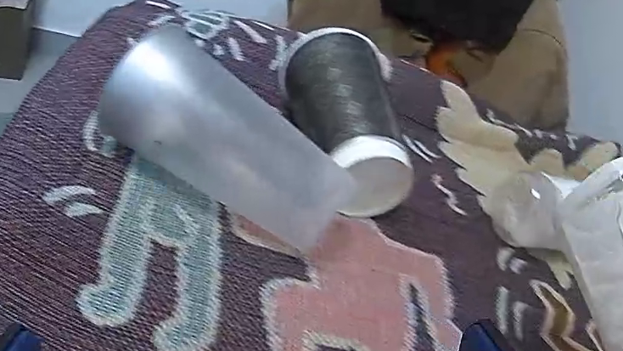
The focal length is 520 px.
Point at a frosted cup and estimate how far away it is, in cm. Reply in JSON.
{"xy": [171, 102], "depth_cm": 29.6}
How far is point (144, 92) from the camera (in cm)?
29.4
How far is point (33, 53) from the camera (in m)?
1.753
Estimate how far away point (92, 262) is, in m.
0.265
